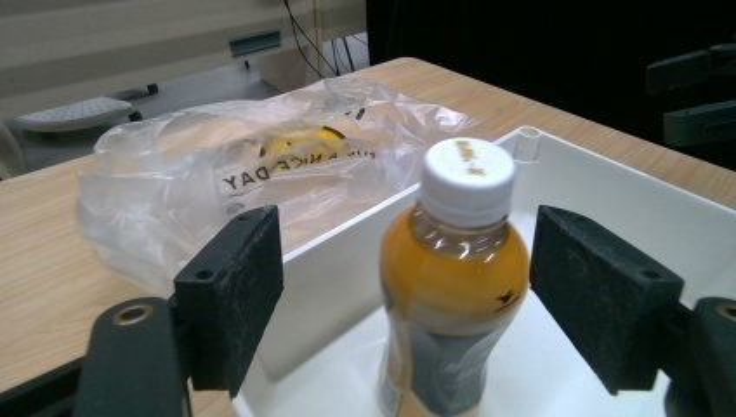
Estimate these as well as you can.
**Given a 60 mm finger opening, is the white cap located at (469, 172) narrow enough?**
Yes.

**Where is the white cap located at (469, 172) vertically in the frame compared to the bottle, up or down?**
Up.

